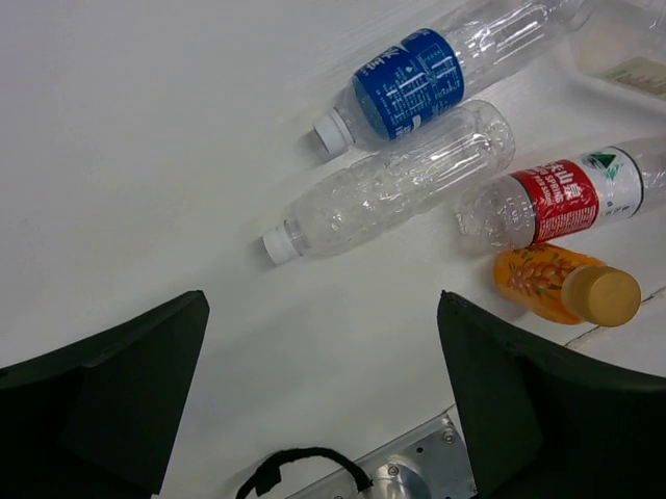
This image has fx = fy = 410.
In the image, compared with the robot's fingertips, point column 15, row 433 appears lower.
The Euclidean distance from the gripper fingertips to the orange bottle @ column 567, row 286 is 22.2 cm.
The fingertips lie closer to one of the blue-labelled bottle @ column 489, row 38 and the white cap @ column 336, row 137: the white cap.
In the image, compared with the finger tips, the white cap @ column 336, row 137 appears higher.
